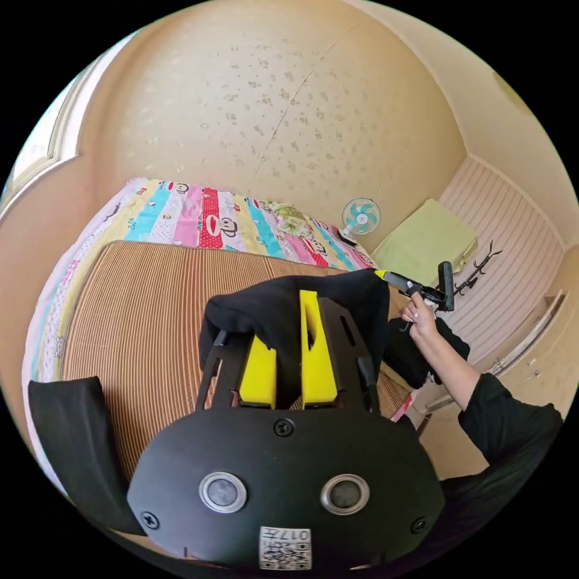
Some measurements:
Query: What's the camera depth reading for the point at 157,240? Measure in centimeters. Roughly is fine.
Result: 51
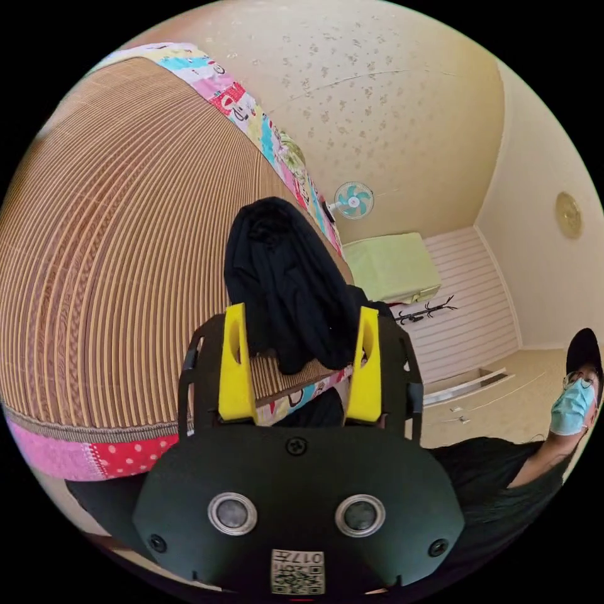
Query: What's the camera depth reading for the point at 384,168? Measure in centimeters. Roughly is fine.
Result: 125
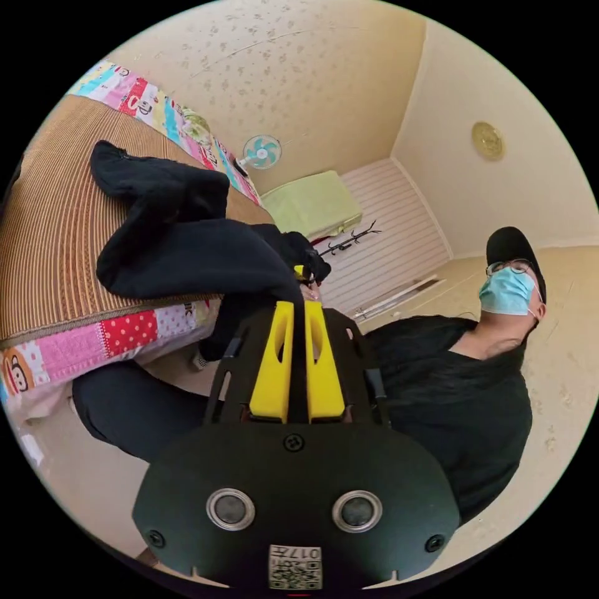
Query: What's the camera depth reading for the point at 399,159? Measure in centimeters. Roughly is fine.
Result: 209
